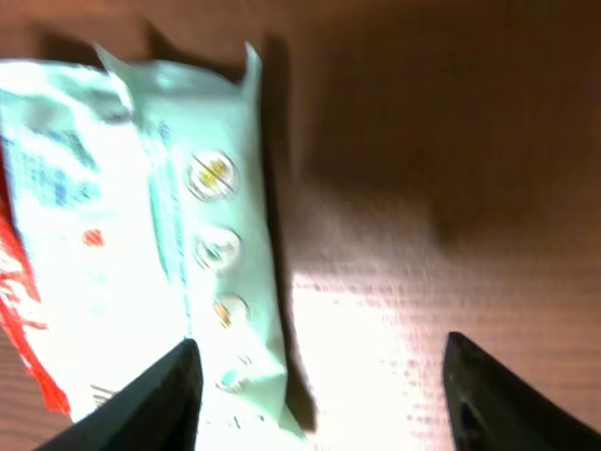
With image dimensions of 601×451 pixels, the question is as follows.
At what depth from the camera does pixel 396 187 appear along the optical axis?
0.389ft

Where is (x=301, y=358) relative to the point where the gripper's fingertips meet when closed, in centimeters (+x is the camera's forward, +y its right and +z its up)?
(4.4, -0.3, -1.1)

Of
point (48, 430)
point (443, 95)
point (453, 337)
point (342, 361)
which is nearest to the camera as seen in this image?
point (453, 337)

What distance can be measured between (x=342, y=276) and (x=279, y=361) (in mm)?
32

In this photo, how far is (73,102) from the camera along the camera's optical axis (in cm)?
11.8

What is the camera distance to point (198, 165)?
108 millimetres

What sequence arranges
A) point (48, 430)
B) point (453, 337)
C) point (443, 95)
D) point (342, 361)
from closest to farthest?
point (453, 337)
point (443, 95)
point (342, 361)
point (48, 430)

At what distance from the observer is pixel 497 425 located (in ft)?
0.218

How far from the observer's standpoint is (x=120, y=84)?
11.0 centimetres

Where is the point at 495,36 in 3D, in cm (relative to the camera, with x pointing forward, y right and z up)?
(10.4, 5.1, 5.0)

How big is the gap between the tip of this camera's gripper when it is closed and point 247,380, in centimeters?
3.2

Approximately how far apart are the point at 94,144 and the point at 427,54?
0.312ft

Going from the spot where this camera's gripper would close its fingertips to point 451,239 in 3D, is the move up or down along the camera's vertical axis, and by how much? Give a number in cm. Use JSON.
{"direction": "up", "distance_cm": 3.0}

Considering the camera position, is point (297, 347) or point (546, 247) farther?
point (297, 347)

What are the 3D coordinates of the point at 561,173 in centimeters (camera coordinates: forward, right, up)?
(10.9, 7.2, 1.4)

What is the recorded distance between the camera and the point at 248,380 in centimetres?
11.9

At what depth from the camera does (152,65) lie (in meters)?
0.120

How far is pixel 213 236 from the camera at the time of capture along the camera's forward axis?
10.8 cm

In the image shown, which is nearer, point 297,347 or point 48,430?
point 297,347

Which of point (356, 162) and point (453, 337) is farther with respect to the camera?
point (356, 162)

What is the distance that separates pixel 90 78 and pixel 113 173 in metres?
0.031

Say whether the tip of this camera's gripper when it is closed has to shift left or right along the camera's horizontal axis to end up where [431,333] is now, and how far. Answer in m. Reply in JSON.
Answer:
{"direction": "right", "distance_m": 0.038}

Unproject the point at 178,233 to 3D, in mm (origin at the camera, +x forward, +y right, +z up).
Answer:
(107, -31, -2)

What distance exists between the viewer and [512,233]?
11.5 cm

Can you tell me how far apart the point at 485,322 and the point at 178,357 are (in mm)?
91

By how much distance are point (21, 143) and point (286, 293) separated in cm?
9.0

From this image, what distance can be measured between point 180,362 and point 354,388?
7.5 cm
